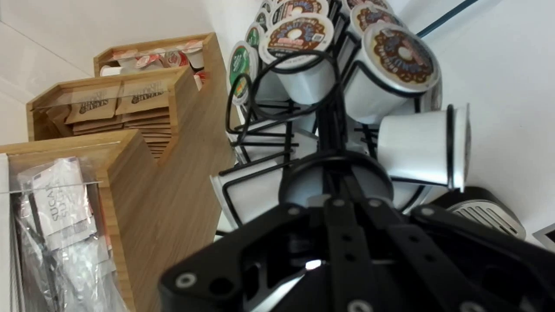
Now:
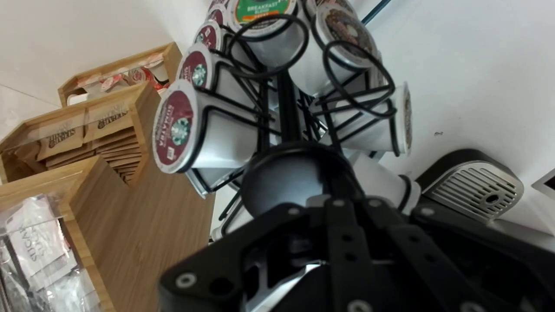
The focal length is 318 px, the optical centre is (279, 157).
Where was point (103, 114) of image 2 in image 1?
[139, 90]
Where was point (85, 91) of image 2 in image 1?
[119, 64]
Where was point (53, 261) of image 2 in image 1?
[73, 224]
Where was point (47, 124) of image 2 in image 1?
[80, 89]
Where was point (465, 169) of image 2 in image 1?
[471, 207]
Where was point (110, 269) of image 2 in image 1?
[131, 242]
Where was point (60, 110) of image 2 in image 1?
[96, 79]
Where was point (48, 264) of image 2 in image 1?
[68, 225]
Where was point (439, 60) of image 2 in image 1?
[467, 96]
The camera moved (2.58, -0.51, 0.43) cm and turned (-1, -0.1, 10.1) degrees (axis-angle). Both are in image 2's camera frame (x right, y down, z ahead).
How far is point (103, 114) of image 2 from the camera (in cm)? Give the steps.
In image 1: (139, 90)
Lens distortion: small
Corrected for the turn = (139, 90) rotated by (1, 0.1, -10.1) degrees = (129, 110)
Shift in x = 129 - 103 = 26 px
Pixels from centre = 129 - 279 = -150 px
Depth = (focal length · move right - pixels from centre · move ahead) / shift = (318 · 2.58 - (-150) · 0.43) / 26 = (820.44 - (-64.5)) / 26 = 884.94 / 26 = 34.0 cm
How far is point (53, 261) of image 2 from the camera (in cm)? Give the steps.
In image 1: (73, 224)
Lens distortion: small
Corrected for the turn = (73, 224) rotated by (1, 0.1, -10.1) degrees = (89, 253)
Shift in x = 89 - 53 = 36 px
Pixels from centre = 89 - 279 = -190 px
Depth = (focal length · move right - pixels from centre · move ahead) / shift = (318 · 2.58 - (-190) · 0.43) / 36 = (820.44 - (-81.7)) / 36 = 902.14 / 36 = 25.1 cm
